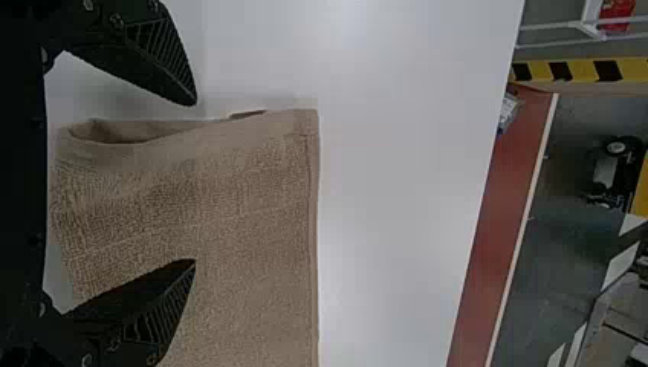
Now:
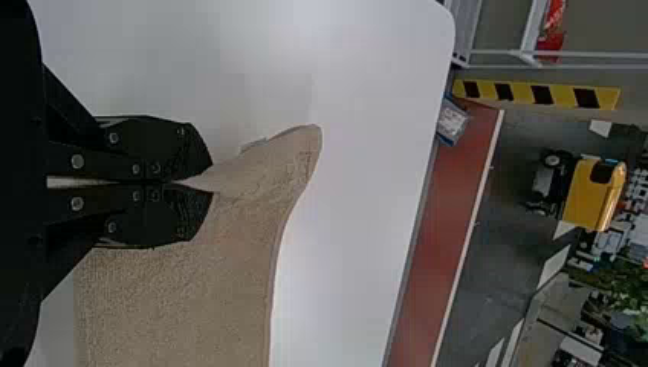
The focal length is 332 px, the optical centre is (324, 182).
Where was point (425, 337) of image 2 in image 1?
[477, 340]
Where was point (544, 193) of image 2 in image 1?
[608, 184]
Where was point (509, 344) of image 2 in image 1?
[571, 351]
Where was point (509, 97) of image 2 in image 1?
[567, 76]
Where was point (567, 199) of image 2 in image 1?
[636, 190]
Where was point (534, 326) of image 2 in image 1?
[599, 331]
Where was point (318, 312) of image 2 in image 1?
[374, 309]
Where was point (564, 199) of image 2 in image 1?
[633, 190]
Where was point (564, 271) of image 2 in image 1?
[633, 271]
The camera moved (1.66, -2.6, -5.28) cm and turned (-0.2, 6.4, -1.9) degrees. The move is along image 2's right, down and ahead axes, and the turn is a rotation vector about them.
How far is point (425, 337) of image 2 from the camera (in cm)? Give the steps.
Match in image 1: (477, 340)
Lens distortion: small
With the camera's turn undone = (477, 340) rotated by (0.2, -6.4, 1.9) degrees = (429, 336)
Shift in x = 429 − 425 = 4 px, too small to triangulate
Depth ≈ 281.5 cm
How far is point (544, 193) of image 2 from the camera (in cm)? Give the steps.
Match in image 1: (608, 184)
Lens distortion: small
With the camera's turn undone = (608, 184) rotated by (0.2, -6.4, 1.9) degrees = (549, 191)
Shift in x = 549 − 544 = 5 px, too small to triangulate
Depth ≈ 392.7 cm
